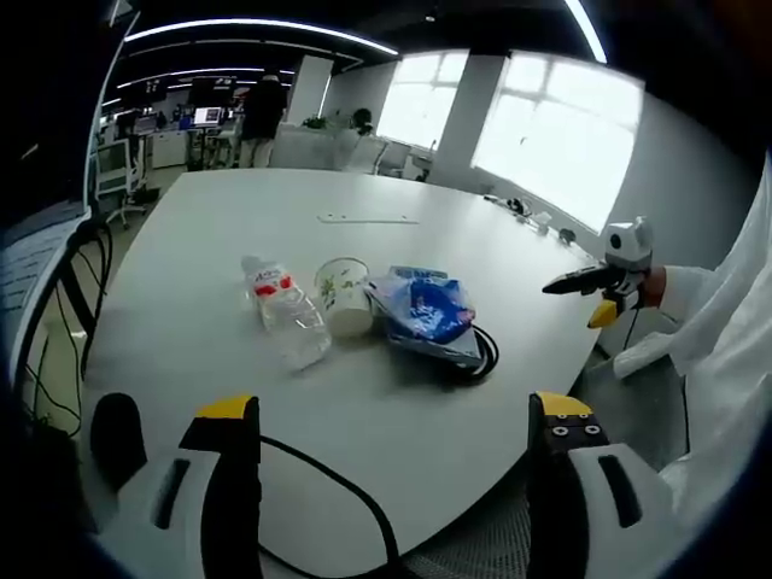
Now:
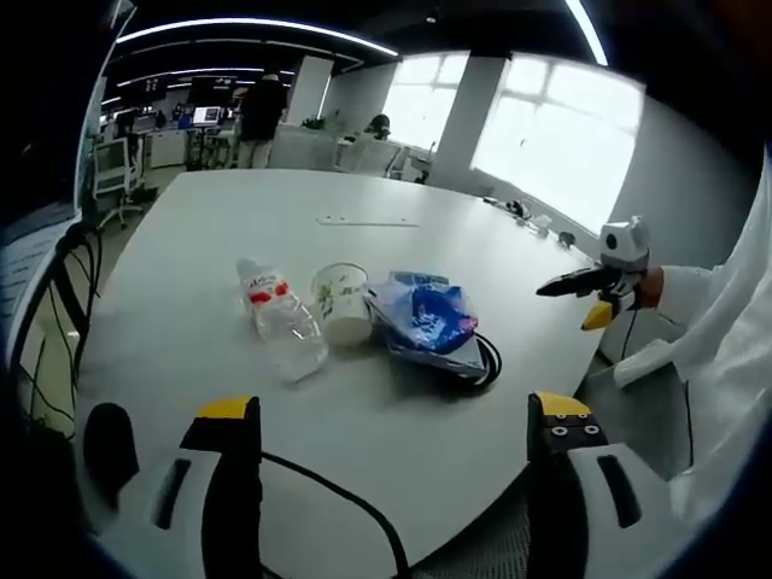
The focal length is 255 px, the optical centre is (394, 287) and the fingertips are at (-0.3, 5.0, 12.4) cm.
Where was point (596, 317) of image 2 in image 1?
[601, 316]
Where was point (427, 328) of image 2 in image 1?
[425, 319]
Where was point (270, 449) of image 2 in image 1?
[273, 436]
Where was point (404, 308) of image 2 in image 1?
[403, 299]
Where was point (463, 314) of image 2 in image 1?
[461, 306]
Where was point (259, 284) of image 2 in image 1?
[265, 277]
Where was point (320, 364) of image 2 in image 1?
[323, 353]
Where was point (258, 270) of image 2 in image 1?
[263, 265]
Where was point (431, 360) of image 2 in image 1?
[429, 349]
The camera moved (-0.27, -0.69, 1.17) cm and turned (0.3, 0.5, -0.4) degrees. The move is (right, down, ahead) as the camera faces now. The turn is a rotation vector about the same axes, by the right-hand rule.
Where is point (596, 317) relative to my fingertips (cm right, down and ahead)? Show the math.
Same point in image 1: (601, 316)
Lens distortion: too large to triangulate
Depth ≈ 22.3 cm
Right of the camera ≈ 23.3 cm
Down from the camera ≈ 3.5 cm
Offset = (right, down, depth) − fingertips = (23.3, 3.5, 22.3) − (-0.3, 5.0, 12.4) = (23.6, -1.5, 9.9) cm
If I closed now, would that point be between the fingertips? no
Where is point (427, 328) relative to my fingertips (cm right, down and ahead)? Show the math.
Same point in image 1: (425, 319)
Lens distortion: small
With the camera's turn undone = (425, 319) rotated by (-0.3, -0.5, 0.4) degrees = (423, 321)
Disparity in y = 321 − 328 = -7 px, too small to triangulate
Depth ≈ 27.4 cm
Right of the camera = (x − centre x) × depth ÷ focal length = (427 − 394) × 27.4 ÷ 255 = 3.5 cm
Down from the camera = (y − centre y) × depth ÷ focal length = (328 − 287) × 27.4 ÷ 255 = 4.4 cm
Offset = (right, down, depth) − fingertips = (3.5, 4.4, 27.4) − (-0.3, 5.0, 12.4) = (3.8, -0.6, 15.0) cm
If I closed now, would that point be between the fingertips? no
